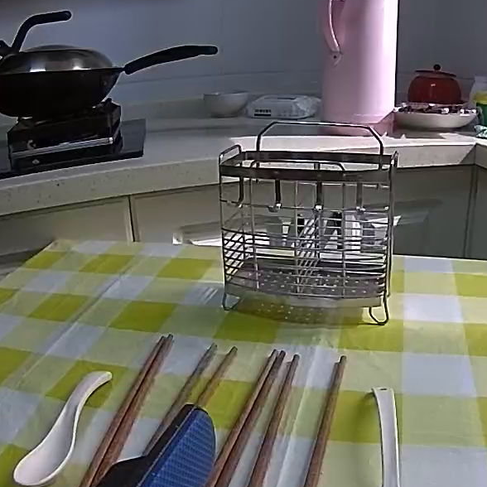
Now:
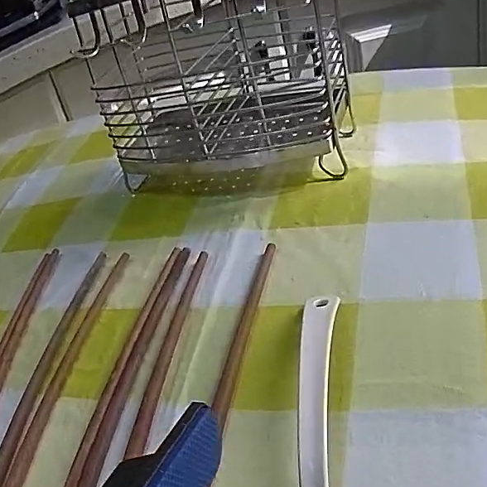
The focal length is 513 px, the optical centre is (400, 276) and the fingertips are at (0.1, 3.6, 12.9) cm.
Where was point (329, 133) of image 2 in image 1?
[381, 293]
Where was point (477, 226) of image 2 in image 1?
[471, 359]
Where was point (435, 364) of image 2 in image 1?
[449, 426]
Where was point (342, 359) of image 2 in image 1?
[395, 420]
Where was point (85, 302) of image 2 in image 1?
[205, 373]
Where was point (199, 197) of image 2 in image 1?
[281, 322]
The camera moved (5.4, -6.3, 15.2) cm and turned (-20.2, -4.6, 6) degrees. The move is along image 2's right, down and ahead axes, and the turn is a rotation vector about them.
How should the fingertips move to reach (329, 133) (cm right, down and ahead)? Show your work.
Match in image 1: (381, 293)
Lens distortion: small
Corrected for the turn = (381, 293) rotated by (20.2, 4.6, -6) degrees = (415, 106)
Shift in x = 415 - 329 = 86 px
Pixels from centre = 415 - 400 = 15 px
Depth = (focal length * move right - pixels from centre * move ahead) / shift = (513 * 5.4 - 15 * 15.2) / 86 = (2770.2 - 228) / 86 = 2542.2 / 86 = 29.6 cm
Right of the camera ≈ -4.2 cm
Down from the camera ≈ -8.5 cm
Offset = (right, down, depth) - fingertips = (-4.2, -8.5, 29.6) - (0.1, 3.6, 12.9) = (-4.3, -12.1, 16.7) cm
Between the fingers? no
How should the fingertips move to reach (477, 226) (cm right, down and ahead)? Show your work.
Match in image 1: (471, 359)
Lens distortion: small
Corrected for the turn = (471, 359) rotated by (20.2, 4.6, -6) degrees = (514, 166)
Shift in y = 166 - 226 = -60 px
Pixels from centre = 166 - 276 = -110 px
Depth = (focal length * move down - pixels from centre * move ahead) / shift = (513 * (-6.3) - (-110) * 15.2) / (-60) = (-3231.9 - (-1672)) / (-60) = -1559.9 / (-60) = 26.0 cm
Right of the camera = (x - centre x) * depth / focal length = (477 - 400) * 26.0 / 513 = 3.9 cm
Down from the camera = (y - centre y) * depth / focal length = (226 - 276) * 26.0 / 513 = -2.5 cm
Offset = (right, down, depth) - fingertips = (3.9, -2.5, 26.0) - (0.1, 3.6, 12.9) = (3.8, -6.1, 13.1) cm
Between the fingers? no
